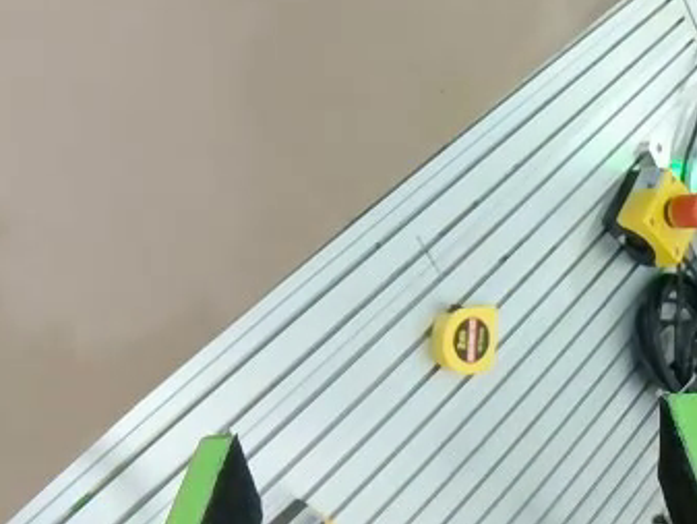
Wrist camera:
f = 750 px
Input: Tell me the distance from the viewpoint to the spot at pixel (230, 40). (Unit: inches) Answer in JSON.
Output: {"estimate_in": 16.0}
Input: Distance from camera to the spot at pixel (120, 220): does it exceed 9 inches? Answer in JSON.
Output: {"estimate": true}
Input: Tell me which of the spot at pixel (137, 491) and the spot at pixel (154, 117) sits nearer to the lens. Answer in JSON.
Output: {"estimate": "spot at pixel (154, 117)"}
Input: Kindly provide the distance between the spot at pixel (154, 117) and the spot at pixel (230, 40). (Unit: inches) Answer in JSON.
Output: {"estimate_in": 2.5}
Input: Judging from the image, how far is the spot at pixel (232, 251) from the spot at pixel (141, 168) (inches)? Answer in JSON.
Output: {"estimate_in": 2.7}
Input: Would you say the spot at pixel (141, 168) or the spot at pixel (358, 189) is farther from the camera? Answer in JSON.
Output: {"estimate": "spot at pixel (358, 189)"}
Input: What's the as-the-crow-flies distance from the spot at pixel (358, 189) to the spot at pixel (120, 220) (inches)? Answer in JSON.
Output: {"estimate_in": 5.7}
